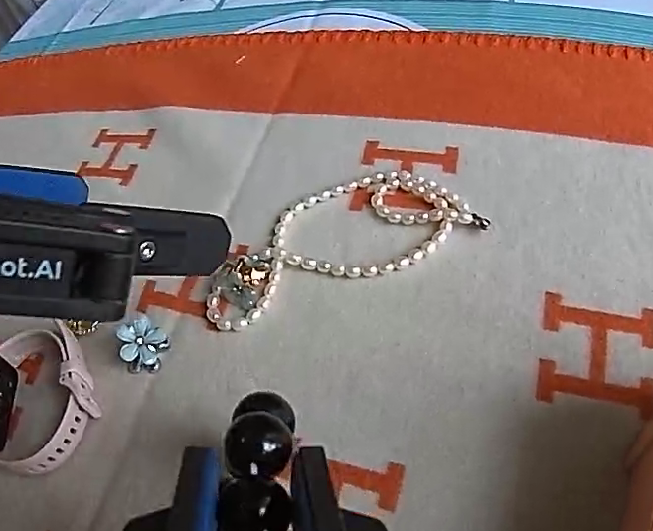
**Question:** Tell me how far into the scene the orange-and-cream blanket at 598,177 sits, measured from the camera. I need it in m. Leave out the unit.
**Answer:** 0.25

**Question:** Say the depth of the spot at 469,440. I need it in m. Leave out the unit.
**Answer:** 0.20

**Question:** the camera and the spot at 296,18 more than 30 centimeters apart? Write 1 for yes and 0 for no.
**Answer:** 1

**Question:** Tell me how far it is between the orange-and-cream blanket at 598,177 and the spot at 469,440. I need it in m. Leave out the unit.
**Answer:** 0.13

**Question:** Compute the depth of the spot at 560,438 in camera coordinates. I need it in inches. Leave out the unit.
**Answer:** 7

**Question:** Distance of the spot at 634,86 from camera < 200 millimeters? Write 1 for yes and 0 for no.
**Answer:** 0

